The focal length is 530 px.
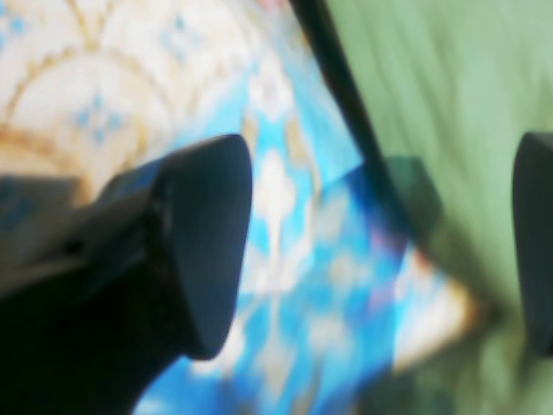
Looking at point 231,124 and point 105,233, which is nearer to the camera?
point 105,233

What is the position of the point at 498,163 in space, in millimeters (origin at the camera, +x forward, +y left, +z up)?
(164, -73, 15)

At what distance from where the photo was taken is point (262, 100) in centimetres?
15.2

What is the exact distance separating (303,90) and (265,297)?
61mm

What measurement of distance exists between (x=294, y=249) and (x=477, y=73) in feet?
0.266

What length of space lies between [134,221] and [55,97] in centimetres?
7.5

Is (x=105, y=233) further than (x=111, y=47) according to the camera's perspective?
No

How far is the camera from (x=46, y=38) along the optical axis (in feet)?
0.474

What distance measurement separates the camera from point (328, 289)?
0.161m

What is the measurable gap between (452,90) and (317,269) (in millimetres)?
70

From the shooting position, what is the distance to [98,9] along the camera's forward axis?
14.5 cm

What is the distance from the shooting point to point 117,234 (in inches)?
3.28

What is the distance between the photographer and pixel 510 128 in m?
0.164

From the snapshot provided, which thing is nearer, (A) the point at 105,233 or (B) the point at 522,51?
(A) the point at 105,233

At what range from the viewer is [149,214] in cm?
8.5

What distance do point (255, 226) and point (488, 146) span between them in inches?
3.12

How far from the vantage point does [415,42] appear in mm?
157

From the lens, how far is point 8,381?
0.067 meters

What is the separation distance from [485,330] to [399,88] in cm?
8.7

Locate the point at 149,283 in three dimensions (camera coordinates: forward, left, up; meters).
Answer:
(0.088, 0.018, -0.012)

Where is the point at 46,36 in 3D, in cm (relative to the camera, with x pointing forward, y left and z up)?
(14.5, 5.4, 4.2)
